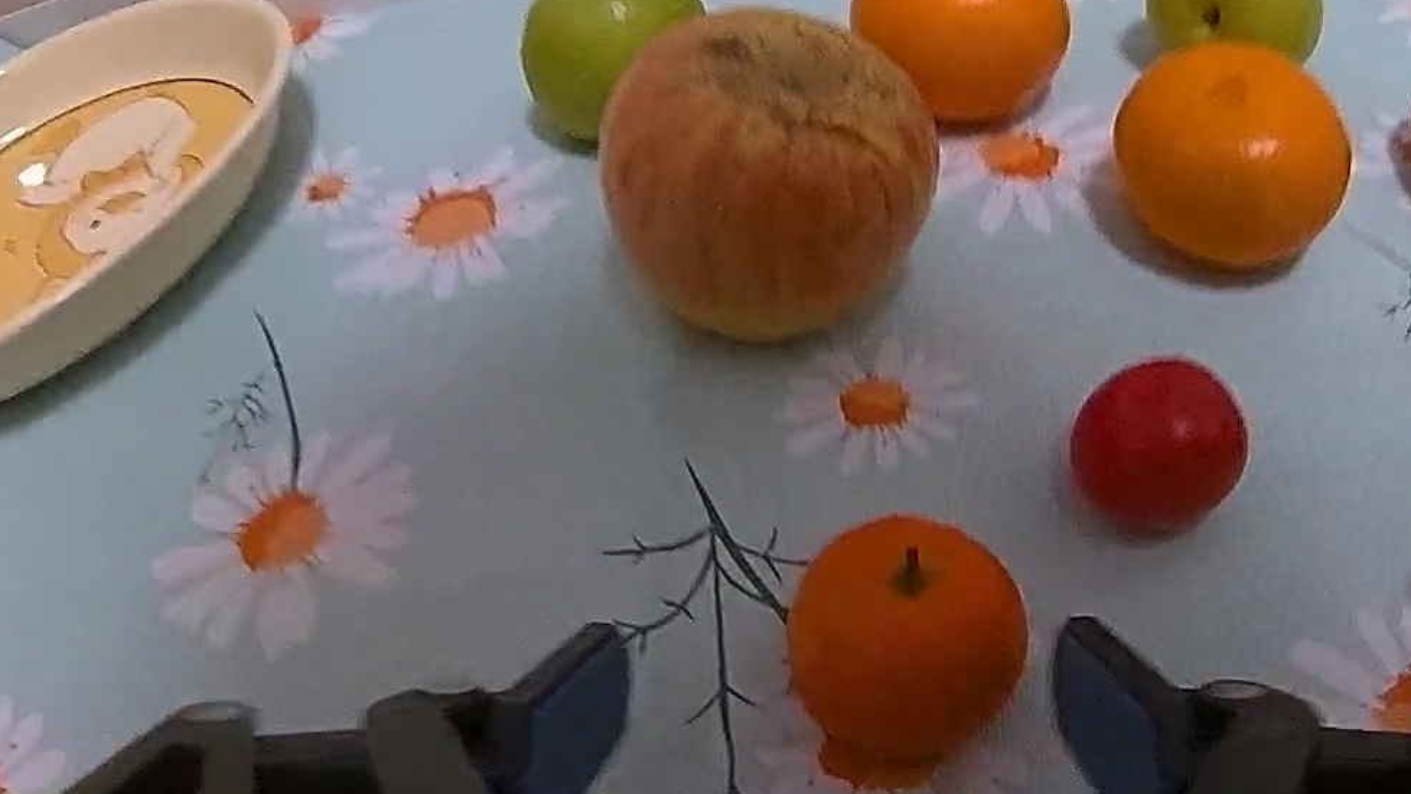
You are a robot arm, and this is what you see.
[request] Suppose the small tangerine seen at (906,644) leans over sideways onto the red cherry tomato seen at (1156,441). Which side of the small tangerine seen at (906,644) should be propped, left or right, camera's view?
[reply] Right.
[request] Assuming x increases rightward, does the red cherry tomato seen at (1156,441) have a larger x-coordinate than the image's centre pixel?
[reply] Yes.
